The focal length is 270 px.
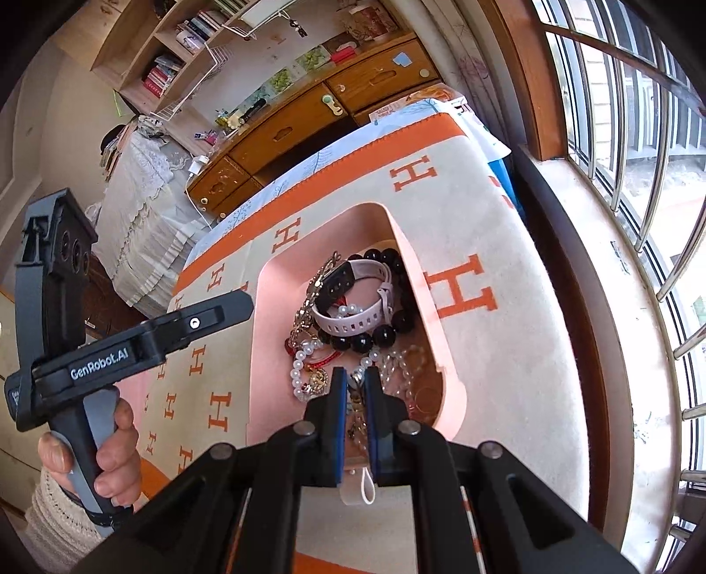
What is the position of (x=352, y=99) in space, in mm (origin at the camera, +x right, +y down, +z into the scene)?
(-3, -677, 703)

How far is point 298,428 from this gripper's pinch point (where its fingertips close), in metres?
0.055

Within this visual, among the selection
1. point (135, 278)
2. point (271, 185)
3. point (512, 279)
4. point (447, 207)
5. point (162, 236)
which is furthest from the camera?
point (135, 278)

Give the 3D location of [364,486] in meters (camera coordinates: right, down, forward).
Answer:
(0.005, 0.095, 0.118)

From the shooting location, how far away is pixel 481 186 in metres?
0.195

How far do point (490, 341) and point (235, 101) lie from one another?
1642 millimetres

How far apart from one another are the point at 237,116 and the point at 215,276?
3.916 ft

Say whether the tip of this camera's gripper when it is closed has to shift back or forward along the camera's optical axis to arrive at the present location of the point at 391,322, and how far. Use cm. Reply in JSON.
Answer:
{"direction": "forward", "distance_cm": 4.0}

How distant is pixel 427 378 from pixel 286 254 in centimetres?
15.7

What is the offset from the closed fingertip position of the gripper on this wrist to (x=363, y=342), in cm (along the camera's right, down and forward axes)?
(0.5, -1.3, 4.1)

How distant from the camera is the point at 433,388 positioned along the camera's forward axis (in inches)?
5.75

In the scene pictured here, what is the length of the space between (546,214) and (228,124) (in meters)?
1.476

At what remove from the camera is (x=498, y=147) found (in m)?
0.383

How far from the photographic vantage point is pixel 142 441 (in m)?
0.372

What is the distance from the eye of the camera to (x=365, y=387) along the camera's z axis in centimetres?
10.7

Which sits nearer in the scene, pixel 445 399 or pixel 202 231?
pixel 445 399

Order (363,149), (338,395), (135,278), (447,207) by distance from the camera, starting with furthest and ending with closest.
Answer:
(135,278) > (363,149) > (447,207) > (338,395)

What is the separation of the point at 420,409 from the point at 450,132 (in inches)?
11.33

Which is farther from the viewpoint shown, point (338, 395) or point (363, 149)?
point (363, 149)

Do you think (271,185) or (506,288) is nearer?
(506,288)

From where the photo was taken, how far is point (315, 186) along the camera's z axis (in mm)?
353

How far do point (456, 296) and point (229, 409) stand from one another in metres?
0.245

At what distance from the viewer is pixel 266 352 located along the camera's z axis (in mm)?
200

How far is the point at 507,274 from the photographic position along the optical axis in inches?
6.08

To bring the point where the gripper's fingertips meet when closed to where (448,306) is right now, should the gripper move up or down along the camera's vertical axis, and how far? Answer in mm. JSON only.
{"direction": "up", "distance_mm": 35}

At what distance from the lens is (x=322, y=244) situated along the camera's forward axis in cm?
22.6

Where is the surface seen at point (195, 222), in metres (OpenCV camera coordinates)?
(-0.828, -0.428, 1.194)
